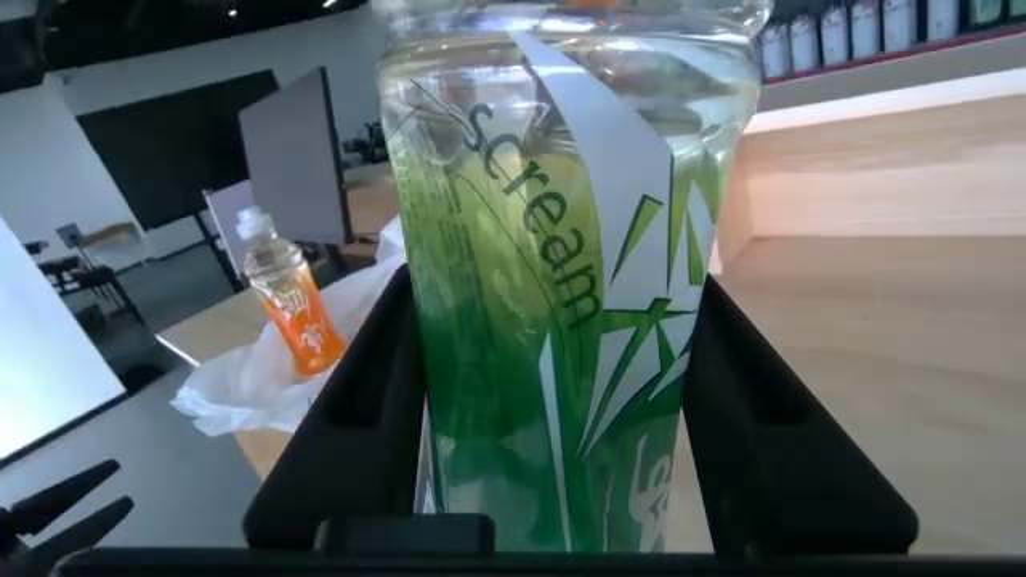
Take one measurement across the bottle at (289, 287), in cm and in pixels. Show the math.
True size: about 6.2 cm
Edge pixels: (262, 301), (311, 276)
Size in pixels = sqrt((311 - 262)^2 + (301 - 276)^2) = 55 px
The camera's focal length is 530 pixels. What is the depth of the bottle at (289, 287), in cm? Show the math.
Distance = focal length * true size / size in pixels = 530 * 6.2 / 55 = 59.7 cm
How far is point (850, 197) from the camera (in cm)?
54.1
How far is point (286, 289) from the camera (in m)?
0.623
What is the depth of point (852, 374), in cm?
37.7
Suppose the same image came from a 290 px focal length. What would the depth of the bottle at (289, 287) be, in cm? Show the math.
Distance = focal length * true size / size in pixels = 290 * 6.2 / 55 = 32.7 cm
